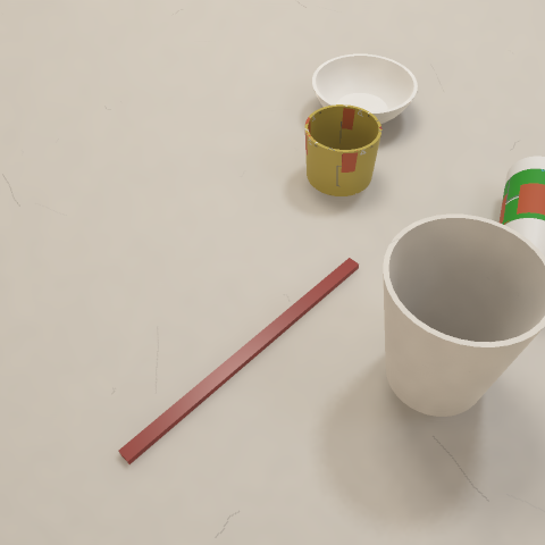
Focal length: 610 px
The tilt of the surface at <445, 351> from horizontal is 82°.
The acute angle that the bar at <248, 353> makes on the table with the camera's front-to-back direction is 46°.
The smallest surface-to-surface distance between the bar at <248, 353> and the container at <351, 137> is 6.9 cm.
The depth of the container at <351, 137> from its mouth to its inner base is 4.3 cm.
